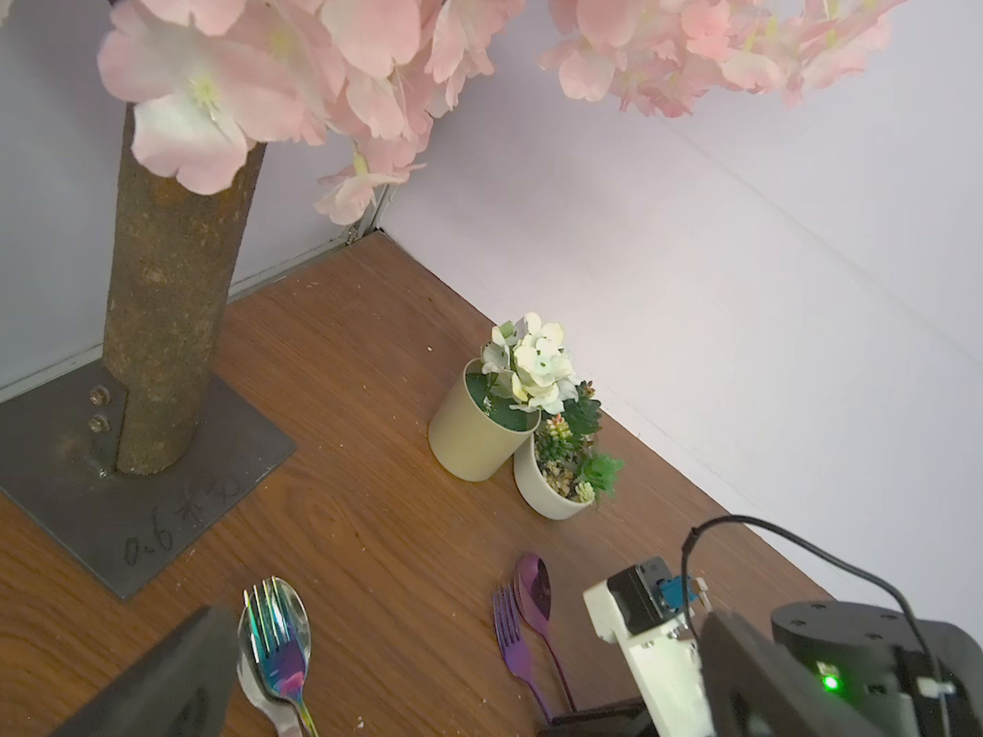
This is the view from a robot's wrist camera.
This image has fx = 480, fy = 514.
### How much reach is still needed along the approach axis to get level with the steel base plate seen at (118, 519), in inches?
Around 6 inches to go.

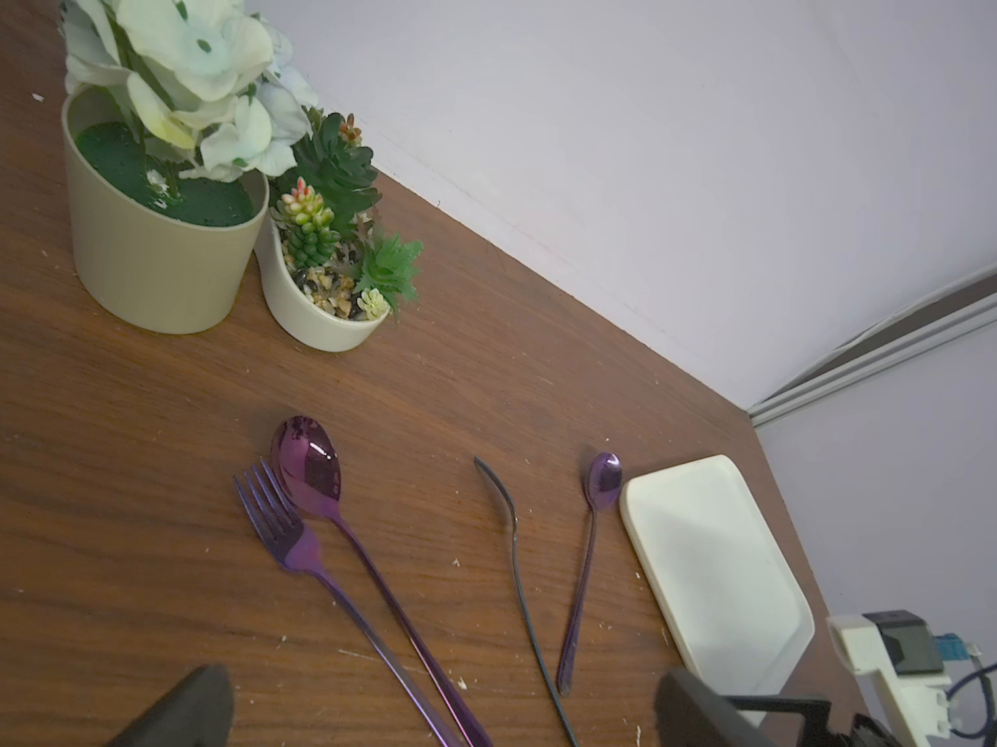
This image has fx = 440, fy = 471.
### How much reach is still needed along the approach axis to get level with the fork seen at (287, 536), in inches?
Around 5 inches to go.

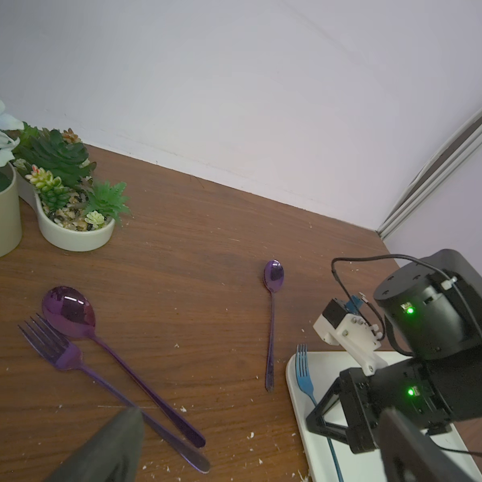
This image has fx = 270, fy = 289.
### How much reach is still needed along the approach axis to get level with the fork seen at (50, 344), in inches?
Around 6 inches to go.

